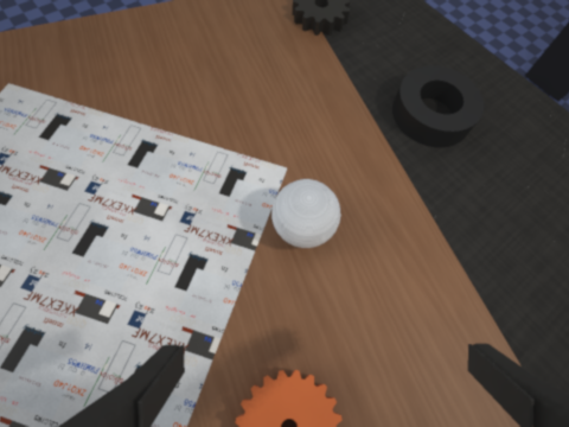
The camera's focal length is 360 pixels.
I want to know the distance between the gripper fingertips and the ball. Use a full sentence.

From the end effector fingertips to the ball it is 3.3 inches.

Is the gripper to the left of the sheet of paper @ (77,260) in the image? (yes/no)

no

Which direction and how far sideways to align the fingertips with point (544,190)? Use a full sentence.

The side offset from the fingertips to point (544,190) works out to 6.5 inches right.

